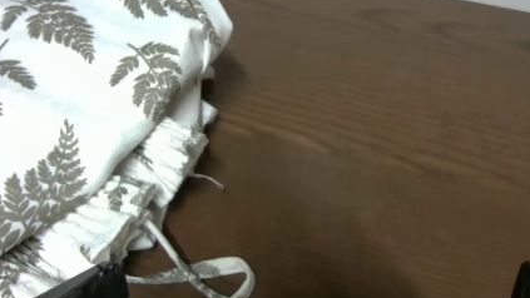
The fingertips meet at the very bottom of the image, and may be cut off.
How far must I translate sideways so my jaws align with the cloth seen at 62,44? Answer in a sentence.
The horizontal offset in the image from the tool tip to the cloth seen at 62,44 is 15.1 cm to the left.
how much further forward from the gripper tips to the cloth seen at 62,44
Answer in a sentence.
For the fingertips to be even with the cloth seen at 62,44, the arm must advance 17.2 cm.
